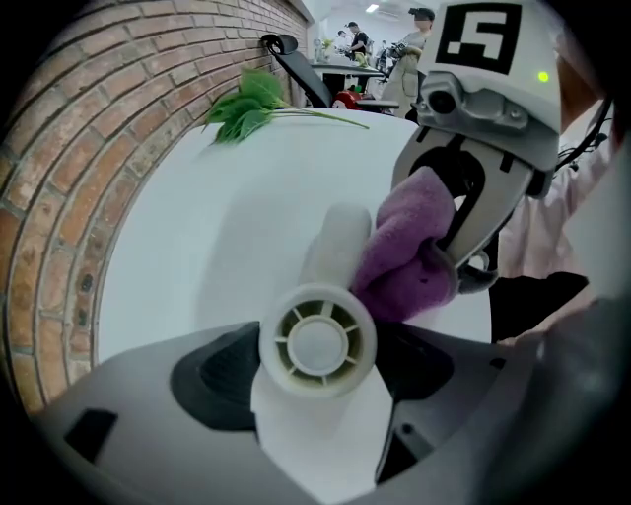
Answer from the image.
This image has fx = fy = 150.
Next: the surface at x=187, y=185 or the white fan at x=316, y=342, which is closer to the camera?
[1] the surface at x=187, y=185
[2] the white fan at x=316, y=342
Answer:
2
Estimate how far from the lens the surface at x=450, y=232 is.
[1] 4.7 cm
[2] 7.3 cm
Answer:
2
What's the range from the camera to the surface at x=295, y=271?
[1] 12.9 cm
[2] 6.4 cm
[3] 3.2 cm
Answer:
1
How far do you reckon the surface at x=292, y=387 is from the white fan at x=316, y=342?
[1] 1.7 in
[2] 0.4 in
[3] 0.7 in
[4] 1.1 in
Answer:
4
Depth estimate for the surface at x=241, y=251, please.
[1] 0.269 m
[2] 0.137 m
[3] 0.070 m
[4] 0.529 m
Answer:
2
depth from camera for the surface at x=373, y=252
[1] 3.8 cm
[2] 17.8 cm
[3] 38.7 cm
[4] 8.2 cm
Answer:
4
